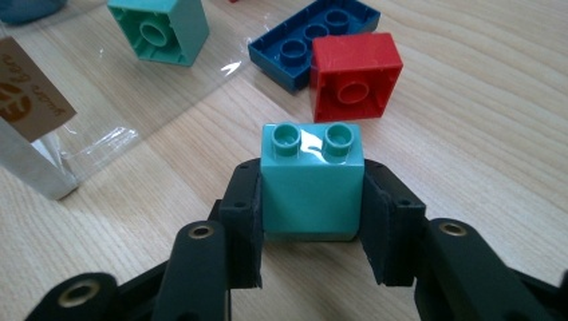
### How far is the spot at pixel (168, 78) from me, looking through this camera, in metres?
About 0.150m.

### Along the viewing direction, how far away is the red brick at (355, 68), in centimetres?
About 10.7cm.

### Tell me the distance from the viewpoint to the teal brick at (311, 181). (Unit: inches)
About 3.2in.

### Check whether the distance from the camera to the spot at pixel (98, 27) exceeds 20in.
No.

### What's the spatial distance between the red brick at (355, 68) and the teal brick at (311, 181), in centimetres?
About 5.0cm.

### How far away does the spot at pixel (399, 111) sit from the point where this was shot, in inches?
About 5.3in.

